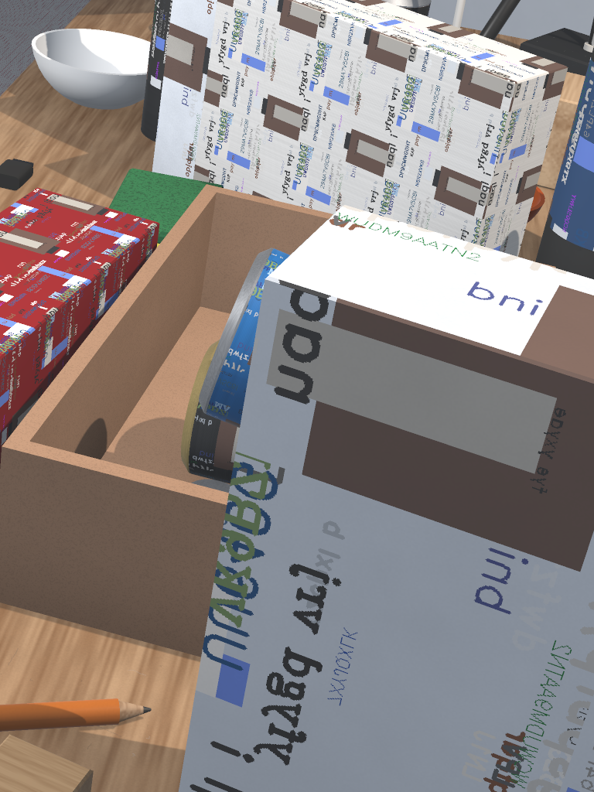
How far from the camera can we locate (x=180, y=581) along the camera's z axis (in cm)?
55.8

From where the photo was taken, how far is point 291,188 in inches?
34.40

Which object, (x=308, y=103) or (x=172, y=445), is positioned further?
(x=308, y=103)

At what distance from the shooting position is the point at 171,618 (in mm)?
567

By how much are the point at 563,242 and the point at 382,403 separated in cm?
57.6

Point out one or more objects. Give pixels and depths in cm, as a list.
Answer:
- plug [15,173]: 93.8 cm
- box [377,115]: 81.9 cm

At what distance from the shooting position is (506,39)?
4.822ft

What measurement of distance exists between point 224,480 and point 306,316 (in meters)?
0.30

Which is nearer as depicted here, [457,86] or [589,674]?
[589,674]

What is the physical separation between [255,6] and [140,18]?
1.654 ft

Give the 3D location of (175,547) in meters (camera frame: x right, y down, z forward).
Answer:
(-0.047, 0.059, 0.551)

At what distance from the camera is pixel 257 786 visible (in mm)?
444

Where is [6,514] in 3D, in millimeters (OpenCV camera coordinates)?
(-114, 47, 560)

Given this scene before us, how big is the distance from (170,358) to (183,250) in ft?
0.20

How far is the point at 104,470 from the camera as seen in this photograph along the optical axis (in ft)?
1.78

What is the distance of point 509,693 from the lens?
39.4 centimetres

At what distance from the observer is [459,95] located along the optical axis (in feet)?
2.57

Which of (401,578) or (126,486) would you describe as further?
(126,486)
